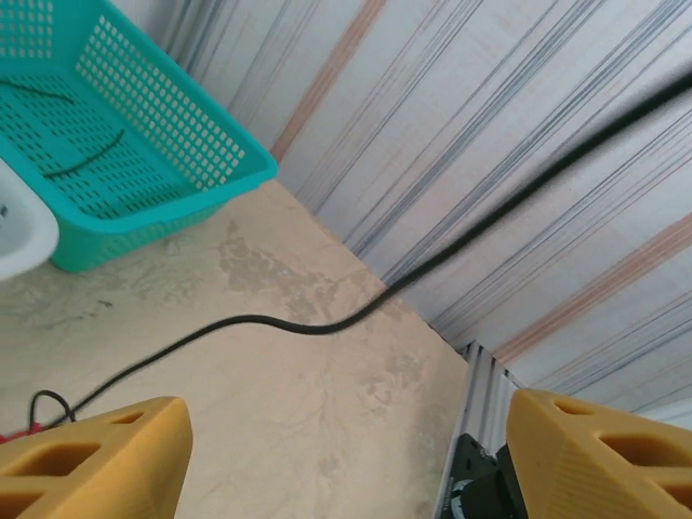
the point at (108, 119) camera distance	52.9 centimetres
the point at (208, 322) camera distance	42.7 centimetres
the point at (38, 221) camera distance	26.9 centimetres
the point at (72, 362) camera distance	32.7 centimetres
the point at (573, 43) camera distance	53.2 centimetres
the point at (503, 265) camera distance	66.3 centimetres
